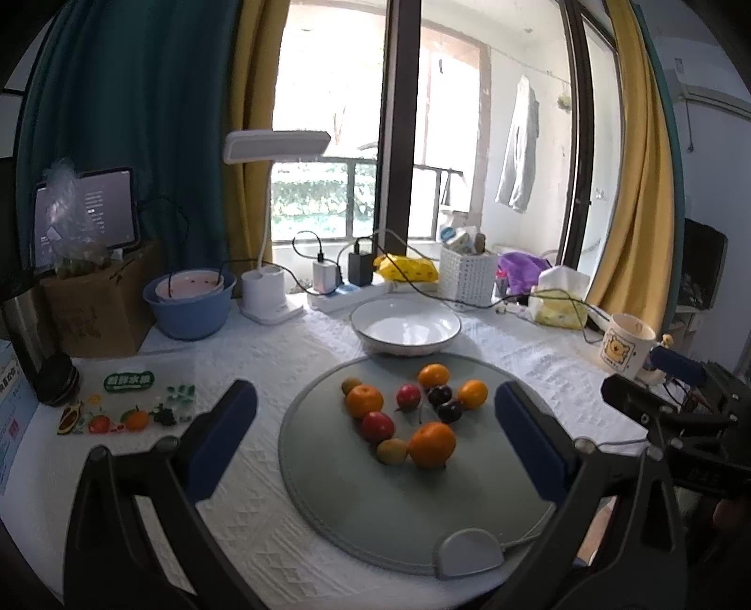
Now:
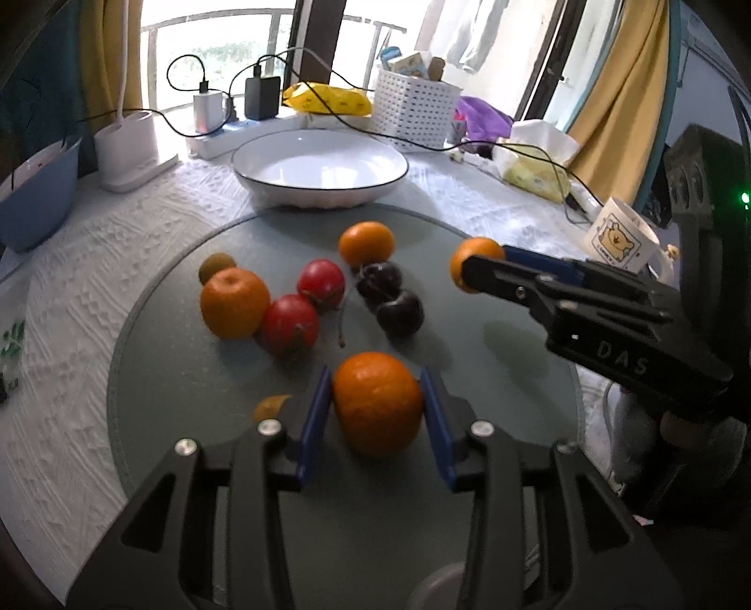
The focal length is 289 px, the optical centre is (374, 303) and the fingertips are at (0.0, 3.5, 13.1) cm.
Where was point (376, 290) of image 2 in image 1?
[437, 398]
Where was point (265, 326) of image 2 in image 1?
[382, 412]
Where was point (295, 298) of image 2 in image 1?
[395, 402]
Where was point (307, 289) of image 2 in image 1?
[401, 398]
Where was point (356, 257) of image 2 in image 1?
[427, 384]
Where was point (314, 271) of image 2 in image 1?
[405, 389]
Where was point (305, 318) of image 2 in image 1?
[402, 409]
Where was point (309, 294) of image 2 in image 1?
[402, 400]
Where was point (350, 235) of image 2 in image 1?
[424, 372]
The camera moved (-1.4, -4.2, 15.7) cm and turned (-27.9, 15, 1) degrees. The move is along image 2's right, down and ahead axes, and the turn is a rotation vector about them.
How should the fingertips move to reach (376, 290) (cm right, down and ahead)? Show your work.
In image 1: (437, 398)
Lens distortion: too large to triangulate
Depth ≈ 16.6 cm
Right of the camera = (x − centre x) × depth / focal length = (376 − 374) × 16.6 / 289 = 0.1 cm
Down from the camera = (y − centre y) × depth / focal length = (290 − 303) × 16.6 / 289 = -0.7 cm
From the fingertips = (right, down, depth) − fingertips = (0.1, -0.7, 16.6) − (0.0, 3.5, 13.1) = (0.1, -4.2, 3.5) cm
Would closing now pinch that exact spot? no
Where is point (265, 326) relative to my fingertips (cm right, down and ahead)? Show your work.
In image 1: (382, 412)
Lens distortion: too large to triangulate
Depth ≈ 13.3 cm
Right of the camera ≈ -5.3 cm
Down from the camera ≈ 1.1 cm
From the fingertips = (right, down, depth) − fingertips = (-5.3, 1.1, 13.3) − (0.0, 3.5, 13.1) = (-5.3, -2.4, 0.2) cm
Would closing now pinch that exact spot? no
